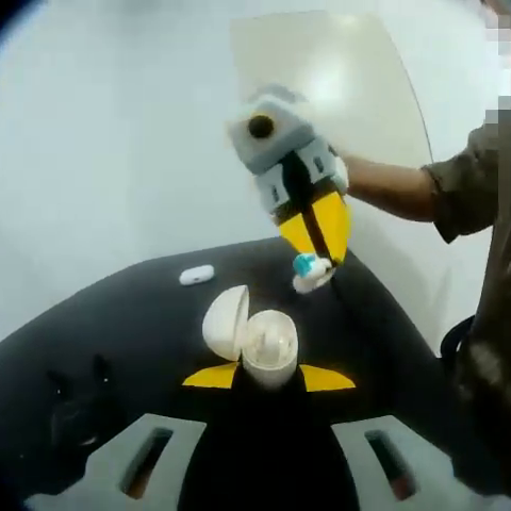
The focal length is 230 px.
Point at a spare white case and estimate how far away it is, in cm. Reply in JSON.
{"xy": [196, 275], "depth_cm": 35.5}
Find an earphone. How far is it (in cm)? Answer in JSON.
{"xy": [310, 272], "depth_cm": 13.0}
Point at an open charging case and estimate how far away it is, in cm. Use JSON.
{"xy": [268, 346], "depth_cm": 10.1}
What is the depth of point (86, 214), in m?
0.517
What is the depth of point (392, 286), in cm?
68.7
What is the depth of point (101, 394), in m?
0.112
